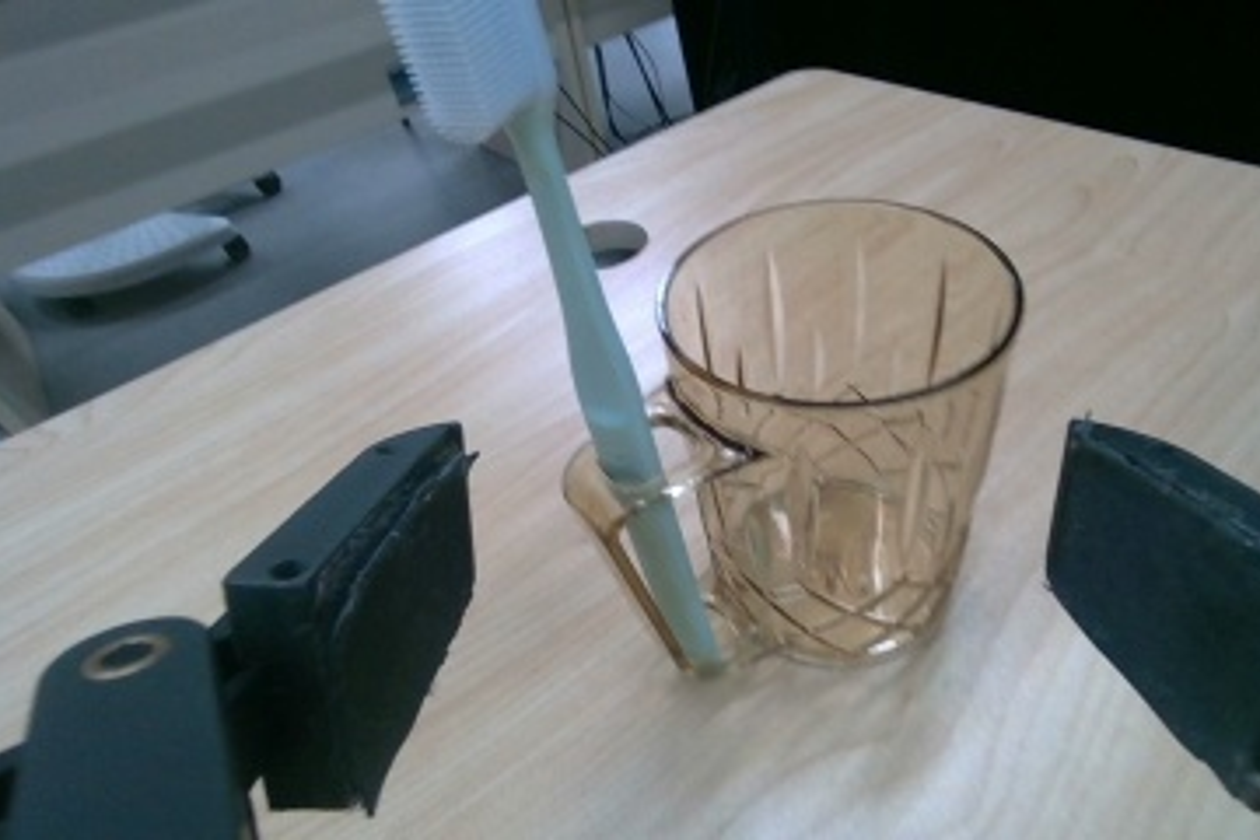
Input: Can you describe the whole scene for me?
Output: A light wooden table holds a clear amber cup, with a pale blue-green brush standing in the loop of its handle. Two dark gripper jaws reach in from the left and right. Behind the table there is a grey floor with some furniture and cables, and a dark area at the top right.
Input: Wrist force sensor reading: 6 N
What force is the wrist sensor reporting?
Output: The wrist sensor is reporting 6 N.
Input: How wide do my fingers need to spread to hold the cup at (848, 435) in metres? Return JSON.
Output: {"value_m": 0.066}
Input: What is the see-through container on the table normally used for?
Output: It is normally used for holding drinks, or water for rinsing when brushing teeth.
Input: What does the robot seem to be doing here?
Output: It seems to be moving its open gripper in to grasp the cup or the brush in its handle.
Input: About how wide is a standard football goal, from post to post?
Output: A standard football goal is about 7.32 metres wide.
